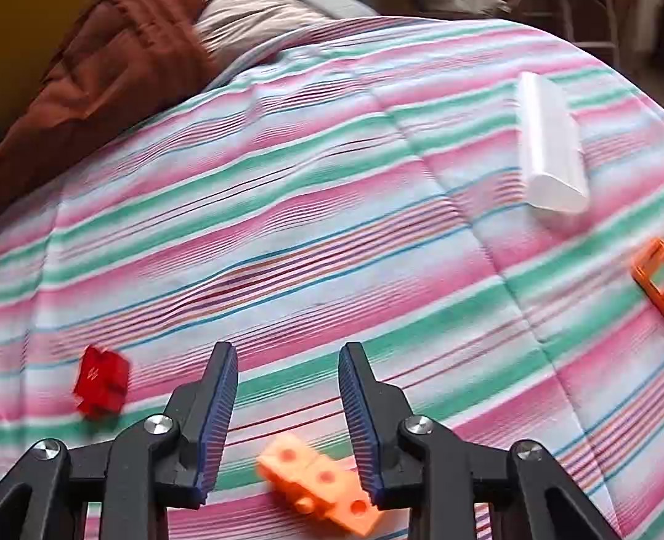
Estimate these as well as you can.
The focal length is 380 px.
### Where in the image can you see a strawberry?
not visible

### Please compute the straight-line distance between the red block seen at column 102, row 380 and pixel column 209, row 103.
roughly 29.4 cm

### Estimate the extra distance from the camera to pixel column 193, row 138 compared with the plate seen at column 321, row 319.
not in this picture

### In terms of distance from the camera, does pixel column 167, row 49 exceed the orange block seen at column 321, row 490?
yep

